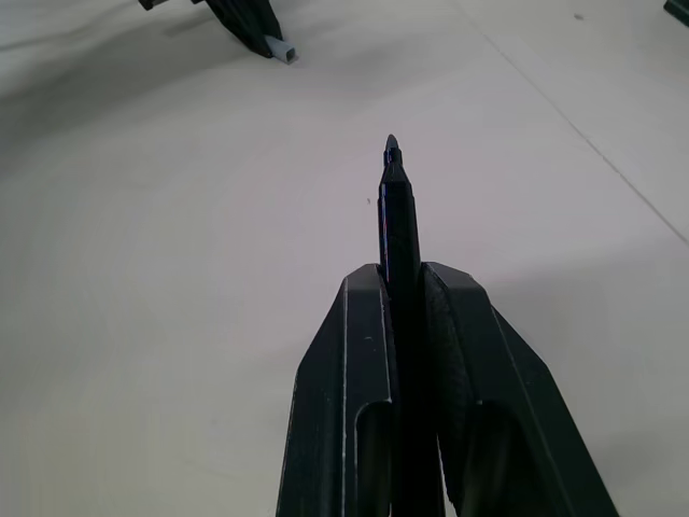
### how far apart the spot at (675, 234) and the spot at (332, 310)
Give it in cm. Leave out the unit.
22.3

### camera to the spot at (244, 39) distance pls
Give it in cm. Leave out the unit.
31.6

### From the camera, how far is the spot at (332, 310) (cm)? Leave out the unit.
7.5

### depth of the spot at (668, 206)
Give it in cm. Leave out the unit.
22.4

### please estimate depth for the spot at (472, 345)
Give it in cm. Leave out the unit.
6.3

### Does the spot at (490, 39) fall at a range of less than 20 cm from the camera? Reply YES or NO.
NO.

